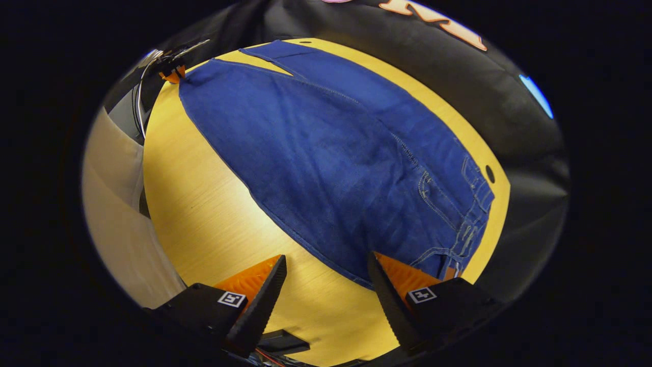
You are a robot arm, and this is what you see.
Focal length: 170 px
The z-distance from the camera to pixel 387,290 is 80 millimetres.
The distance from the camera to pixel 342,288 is 142 millimetres.
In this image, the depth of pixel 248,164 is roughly 163 millimetres.
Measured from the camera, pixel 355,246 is 148 millimetres away.
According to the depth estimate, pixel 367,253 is 147 millimetres from the camera.
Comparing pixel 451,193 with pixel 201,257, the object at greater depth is pixel 451,193.
